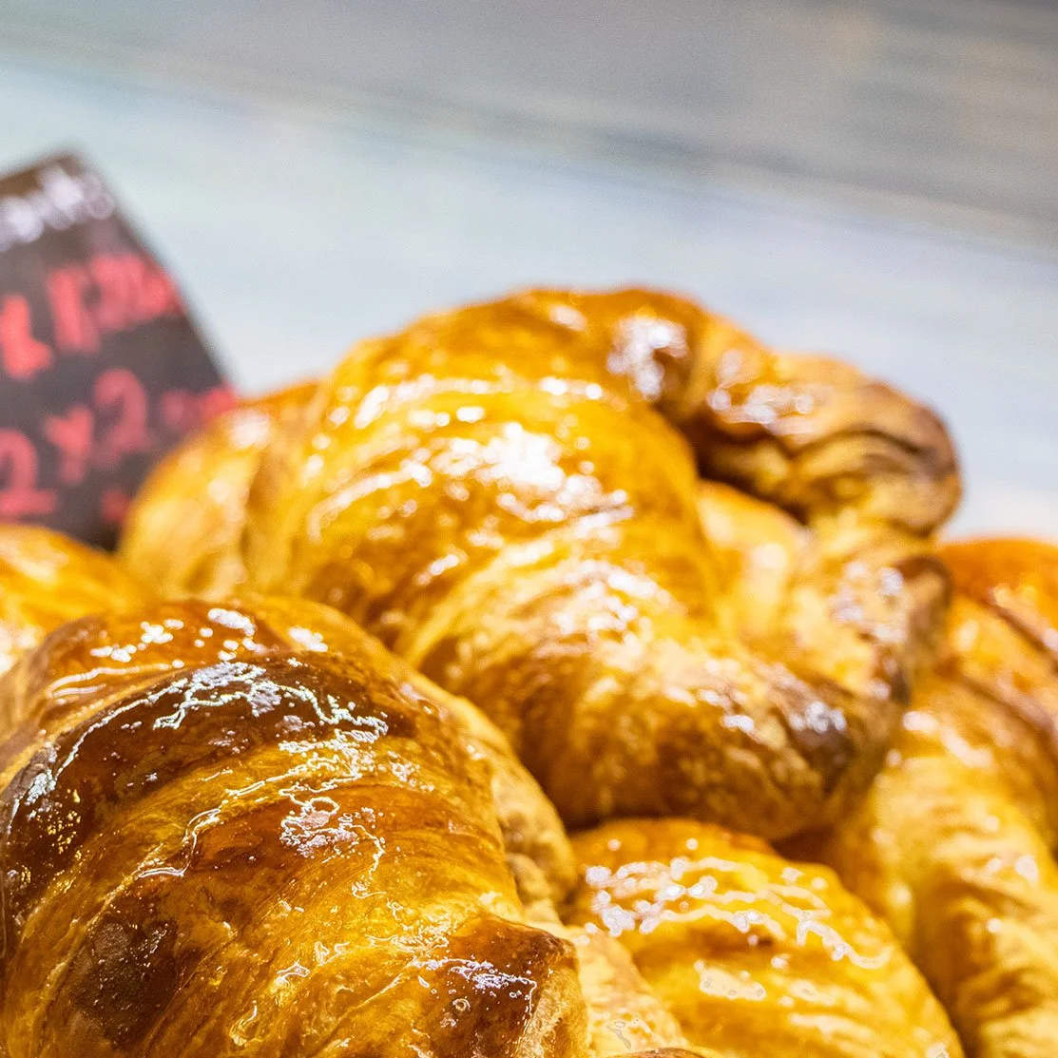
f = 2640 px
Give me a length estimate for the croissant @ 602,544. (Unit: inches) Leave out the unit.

5.0

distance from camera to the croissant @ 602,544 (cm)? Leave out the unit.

43.3

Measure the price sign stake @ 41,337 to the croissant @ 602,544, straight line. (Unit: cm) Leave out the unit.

21.2

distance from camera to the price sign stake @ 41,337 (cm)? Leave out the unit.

60.9

